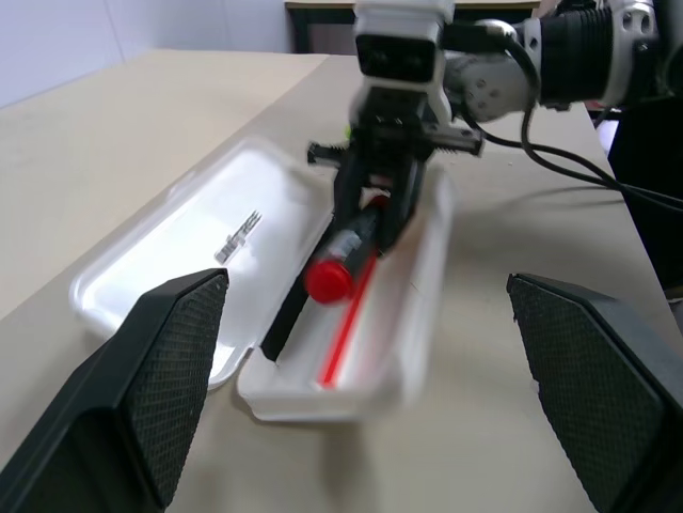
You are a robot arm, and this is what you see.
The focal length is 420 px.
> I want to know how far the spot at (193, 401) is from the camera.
approximately 3.1in
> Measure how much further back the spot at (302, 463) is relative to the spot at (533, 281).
approximately 3.3in
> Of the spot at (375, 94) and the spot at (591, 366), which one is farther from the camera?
the spot at (375, 94)
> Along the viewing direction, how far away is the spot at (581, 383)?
approximately 2.8in
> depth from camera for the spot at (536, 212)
approximately 12.6in
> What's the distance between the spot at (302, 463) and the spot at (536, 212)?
approximately 9.9in
